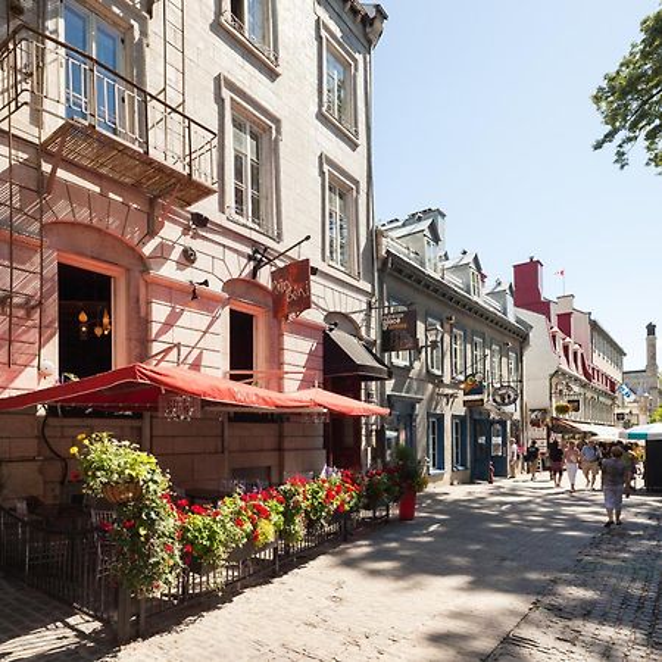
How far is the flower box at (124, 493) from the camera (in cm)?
573.8
